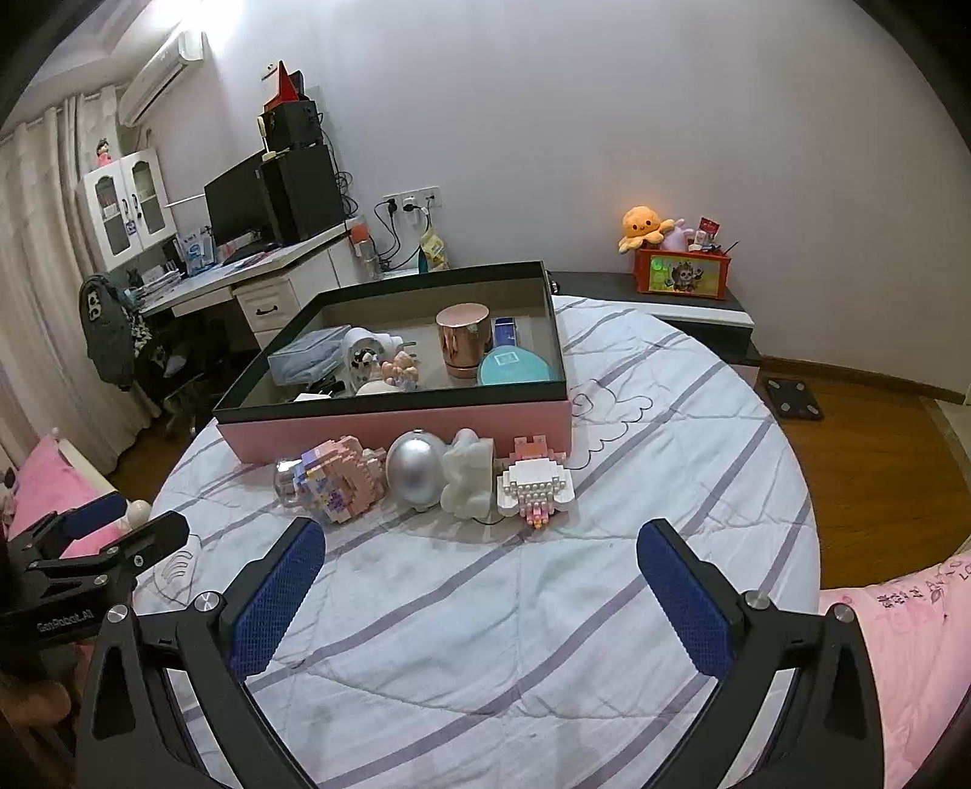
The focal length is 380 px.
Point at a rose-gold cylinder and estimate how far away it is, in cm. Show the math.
Pixel: (463, 340)
Opposite edges: (441, 345), (488, 342)
Span in pixels = √((488 - 441)² + (345 - 342)²) = 47 px
Actual span ≈ 3.9 cm
Depth = focal length × actual span / span in pixels = 380 × 3.9 / 47 = 31.5 cm
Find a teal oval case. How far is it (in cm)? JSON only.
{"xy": [513, 368], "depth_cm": 26.5}
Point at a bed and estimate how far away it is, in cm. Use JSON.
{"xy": [547, 638], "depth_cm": 15.4}
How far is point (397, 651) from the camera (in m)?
0.16
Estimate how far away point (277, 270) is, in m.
1.08
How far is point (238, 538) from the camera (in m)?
0.22
